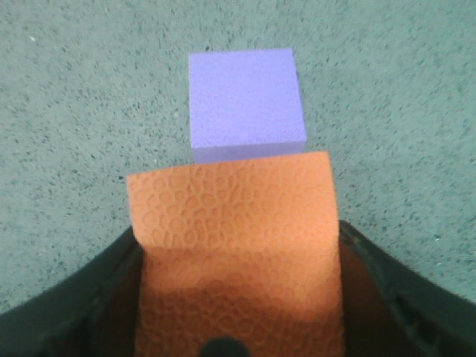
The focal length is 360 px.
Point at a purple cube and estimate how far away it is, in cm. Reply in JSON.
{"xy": [245, 100], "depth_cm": 20.0}
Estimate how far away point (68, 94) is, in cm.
26.9
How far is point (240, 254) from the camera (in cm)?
10.0
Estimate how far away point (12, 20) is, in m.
0.296
